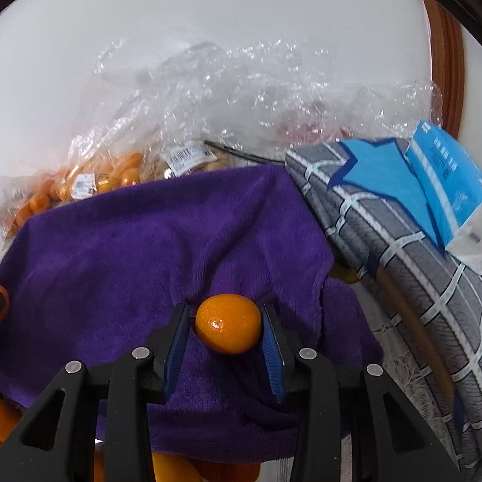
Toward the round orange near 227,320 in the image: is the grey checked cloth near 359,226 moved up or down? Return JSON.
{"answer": "down"}
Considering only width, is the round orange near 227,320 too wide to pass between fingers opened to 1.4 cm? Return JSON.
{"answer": true}
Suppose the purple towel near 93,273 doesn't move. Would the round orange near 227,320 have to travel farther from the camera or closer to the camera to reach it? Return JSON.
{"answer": "farther"}
